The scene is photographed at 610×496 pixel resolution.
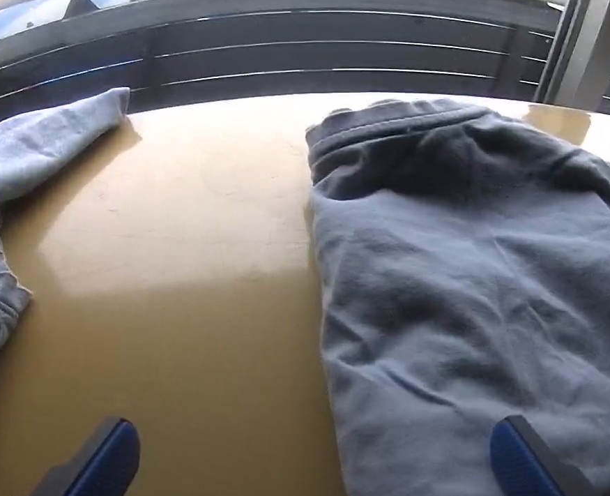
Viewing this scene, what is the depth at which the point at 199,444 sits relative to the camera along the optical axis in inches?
5.42

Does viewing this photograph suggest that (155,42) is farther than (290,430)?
Yes

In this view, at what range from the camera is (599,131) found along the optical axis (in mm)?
293

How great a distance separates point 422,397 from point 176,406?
89 mm

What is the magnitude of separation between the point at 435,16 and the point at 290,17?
0.650 feet

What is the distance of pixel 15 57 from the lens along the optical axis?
46.9cm

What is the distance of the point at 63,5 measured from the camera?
44.8 centimetres

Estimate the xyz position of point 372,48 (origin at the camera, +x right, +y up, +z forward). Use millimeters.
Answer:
(92, 283, 553)

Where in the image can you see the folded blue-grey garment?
(491, 296)

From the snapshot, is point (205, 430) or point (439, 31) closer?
point (205, 430)

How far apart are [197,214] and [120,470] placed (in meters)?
0.14

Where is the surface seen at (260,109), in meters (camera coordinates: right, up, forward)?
(-0.030, 0.094, 0.280)

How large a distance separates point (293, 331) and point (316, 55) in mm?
489

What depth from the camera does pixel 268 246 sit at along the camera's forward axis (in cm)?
19.9

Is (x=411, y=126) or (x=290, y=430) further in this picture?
(x=411, y=126)

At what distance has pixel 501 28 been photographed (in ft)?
1.73

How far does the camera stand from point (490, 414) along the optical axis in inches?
4.50

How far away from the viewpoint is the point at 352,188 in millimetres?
194
